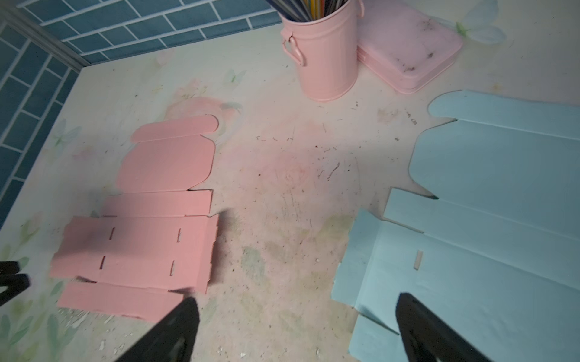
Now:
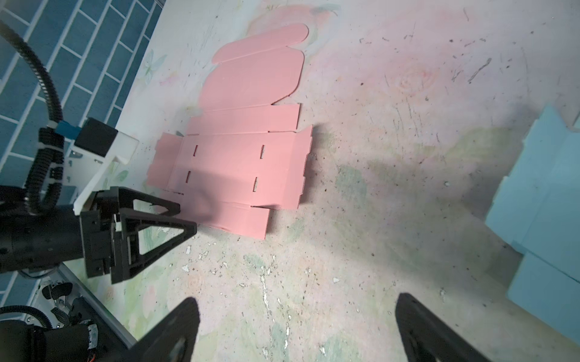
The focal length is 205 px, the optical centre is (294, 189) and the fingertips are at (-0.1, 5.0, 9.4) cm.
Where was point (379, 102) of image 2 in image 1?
[271, 191]
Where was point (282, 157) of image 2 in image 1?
[197, 240]
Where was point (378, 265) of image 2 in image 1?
[274, 335]
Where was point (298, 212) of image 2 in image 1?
[211, 293]
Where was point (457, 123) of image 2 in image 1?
[322, 211]
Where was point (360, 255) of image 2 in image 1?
[261, 328]
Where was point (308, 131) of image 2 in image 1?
[216, 220]
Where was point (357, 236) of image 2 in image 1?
[258, 311]
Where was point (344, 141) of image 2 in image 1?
[247, 225]
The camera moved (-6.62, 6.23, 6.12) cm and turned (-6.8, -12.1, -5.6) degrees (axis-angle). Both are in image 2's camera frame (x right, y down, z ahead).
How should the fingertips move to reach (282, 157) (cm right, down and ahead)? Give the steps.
Match in image 1: (197, 240)
Lens distortion: small, but non-square pixels can throw off triangulation
Depth ≈ 27.6 cm
Right of the camera ≈ -1.6 cm
Down from the camera ≈ -4.1 cm
From the fingertips = (right, down, depth) - fingertips = (-1.6, -4.1, 27.6) - (-0.1, 5.0, 9.4) = (-1.5, -9.1, 18.2) cm
Between the fingers? no
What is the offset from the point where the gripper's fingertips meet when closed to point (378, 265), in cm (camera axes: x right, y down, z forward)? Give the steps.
Match in image 1: (274, 335)
Lens distortion: small
Without the rotation = (274, 335) rotated by (6.8, 12.1, 5.6) degrees = (305, 300)
Shift in x = 305 - 378 = -73 px
Pixels from centre = 305 - 294 = 11 px
Depth = (focal length · move right - pixels from centre · move ahead) / shift = (205 · (-6.62) - 11 · 6.12) / (-73) = (-1357.1 - 67.32) / (-73) = -1424.42 / (-73) = 19.5 cm
Right of the camera ≈ 8.0 cm
Down from the camera ≈ 6.8 cm
From the fingertips = (right, down, depth) - fingertips = (8.0, 6.8, 19.5) - (-0.1, 5.0, 9.4) = (8.1, 1.8, 10.1) cm
Between the fingers? no
